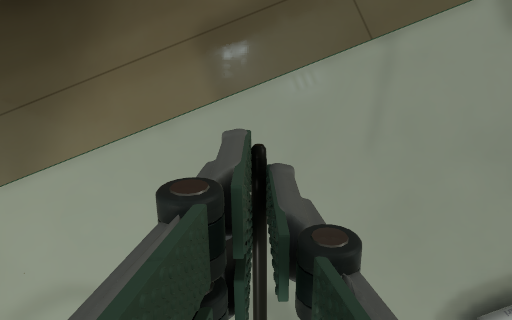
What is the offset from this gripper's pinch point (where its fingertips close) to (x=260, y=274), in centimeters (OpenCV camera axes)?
(0.1, 3.7, 2.8)

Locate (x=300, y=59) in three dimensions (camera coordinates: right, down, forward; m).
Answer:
(0.092, -0.207, 0.824)

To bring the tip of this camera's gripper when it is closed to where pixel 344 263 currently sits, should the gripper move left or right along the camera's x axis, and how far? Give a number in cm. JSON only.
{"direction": "right", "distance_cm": 2.4}

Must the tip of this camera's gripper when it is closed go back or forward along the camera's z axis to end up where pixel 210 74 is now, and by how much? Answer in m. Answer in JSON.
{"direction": "forward", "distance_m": 0.664}

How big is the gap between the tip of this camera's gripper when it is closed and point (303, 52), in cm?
70.2

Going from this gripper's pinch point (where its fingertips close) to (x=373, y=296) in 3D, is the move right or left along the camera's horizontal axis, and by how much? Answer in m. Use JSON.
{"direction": "right", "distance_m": 0.030}

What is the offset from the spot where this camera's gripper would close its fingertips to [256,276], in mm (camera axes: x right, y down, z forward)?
(-1, 38, 29)

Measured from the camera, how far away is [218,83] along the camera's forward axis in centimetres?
83.4

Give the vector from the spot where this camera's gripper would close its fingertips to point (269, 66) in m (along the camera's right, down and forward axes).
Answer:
(0.027, -0.215, 0.654)

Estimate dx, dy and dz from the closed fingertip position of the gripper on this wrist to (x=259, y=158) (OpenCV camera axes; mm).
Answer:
(0, -22, 8)

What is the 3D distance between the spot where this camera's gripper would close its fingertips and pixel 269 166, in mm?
23

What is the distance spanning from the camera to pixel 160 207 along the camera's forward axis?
0.112m

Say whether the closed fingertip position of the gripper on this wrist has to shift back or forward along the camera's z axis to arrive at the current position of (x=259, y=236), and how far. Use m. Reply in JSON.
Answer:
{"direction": "forward", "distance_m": 0.021}

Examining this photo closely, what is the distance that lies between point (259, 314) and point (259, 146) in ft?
0.301

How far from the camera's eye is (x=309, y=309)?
12.2cm

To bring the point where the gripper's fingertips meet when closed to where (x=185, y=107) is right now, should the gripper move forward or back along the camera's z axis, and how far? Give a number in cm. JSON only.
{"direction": "forward", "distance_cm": 65.9}

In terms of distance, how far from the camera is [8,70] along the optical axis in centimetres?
88.7

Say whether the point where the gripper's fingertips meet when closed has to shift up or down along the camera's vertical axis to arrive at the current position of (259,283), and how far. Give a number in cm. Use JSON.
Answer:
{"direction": "down", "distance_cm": 4.2}
